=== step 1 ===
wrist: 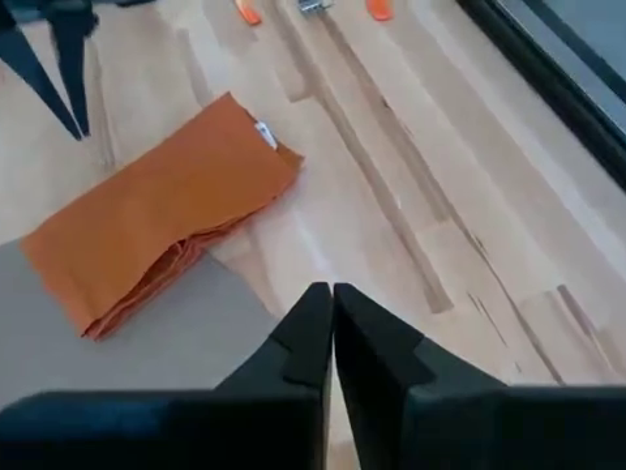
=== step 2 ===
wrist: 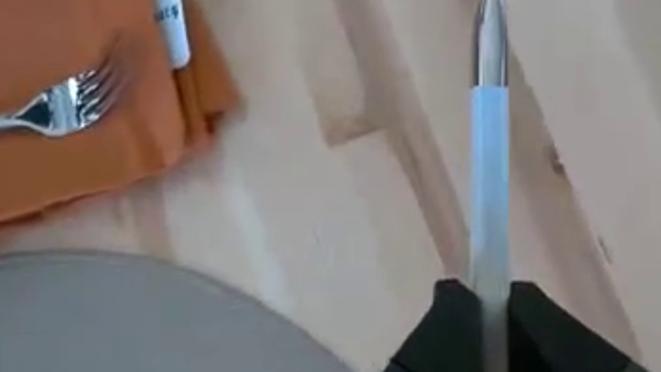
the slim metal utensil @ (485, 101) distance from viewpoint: 10.3 cm
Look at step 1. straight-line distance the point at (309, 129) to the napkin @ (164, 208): 15.6 cm
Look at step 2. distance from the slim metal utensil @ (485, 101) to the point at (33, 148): 24.4 cm
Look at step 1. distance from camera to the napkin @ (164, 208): 36.3 cm
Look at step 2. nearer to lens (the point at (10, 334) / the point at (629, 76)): the point at (629, 76)
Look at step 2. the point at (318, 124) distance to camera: 27.9 cm
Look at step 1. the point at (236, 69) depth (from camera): 45.2 cm
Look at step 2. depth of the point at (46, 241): 29.6 cm
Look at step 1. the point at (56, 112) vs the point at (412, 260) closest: the point at (56, 112)
